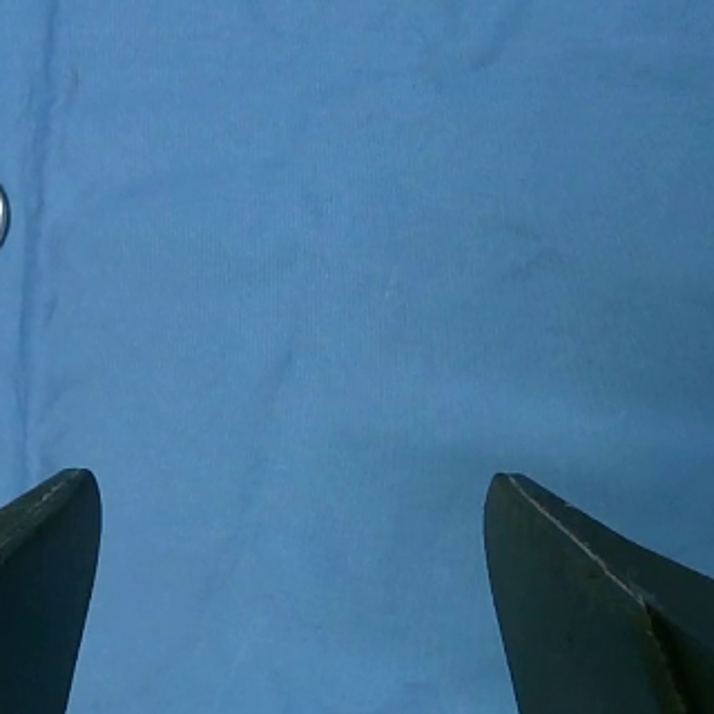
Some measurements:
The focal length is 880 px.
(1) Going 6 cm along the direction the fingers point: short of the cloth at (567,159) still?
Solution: Yes
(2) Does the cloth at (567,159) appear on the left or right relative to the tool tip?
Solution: right
